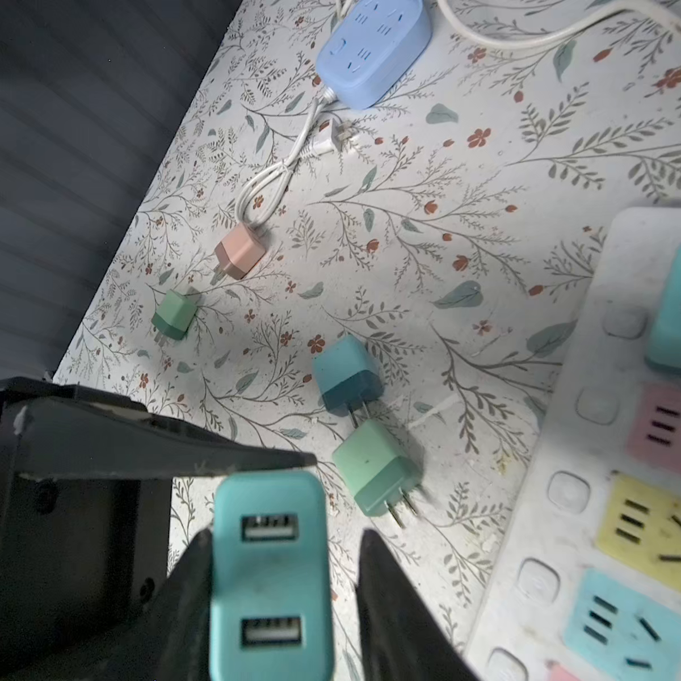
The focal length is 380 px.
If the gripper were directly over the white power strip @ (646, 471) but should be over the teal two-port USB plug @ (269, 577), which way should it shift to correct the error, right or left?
left
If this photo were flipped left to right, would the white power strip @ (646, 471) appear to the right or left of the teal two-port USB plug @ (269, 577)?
left
